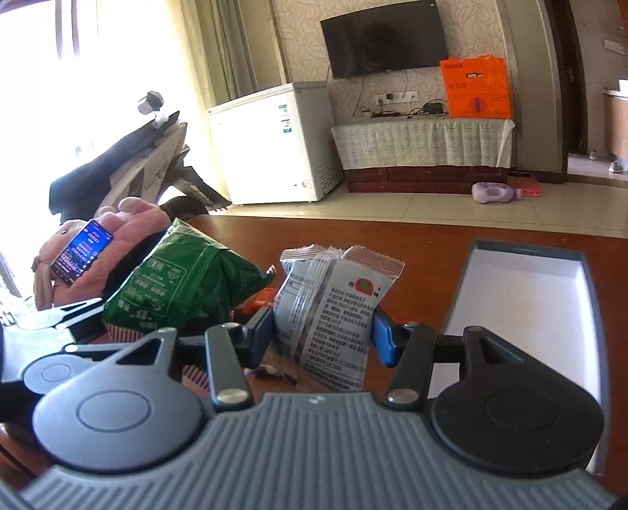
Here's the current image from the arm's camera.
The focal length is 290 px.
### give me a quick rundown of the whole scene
A gripper is at a brown tabletop with a clear printed snack packet between its jaws, a green bag to the left and an empty white tray with a dark rim to the right. A pink plush with a lit phone sits at the far left. Behind is a living room with a bright window, a white chest freezer, a wall-mounted TV and a low cabinet under a patterned cloth.

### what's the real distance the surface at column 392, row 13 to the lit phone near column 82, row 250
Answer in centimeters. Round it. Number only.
227

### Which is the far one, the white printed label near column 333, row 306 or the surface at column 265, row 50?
surface at column 265, row 50

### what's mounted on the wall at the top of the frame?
A flat-screen TV

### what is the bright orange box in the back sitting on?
The cloth-covered cabinet

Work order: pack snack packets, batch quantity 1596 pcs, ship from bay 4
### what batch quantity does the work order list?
The work order lists a batch quantity of 1596 pcs.

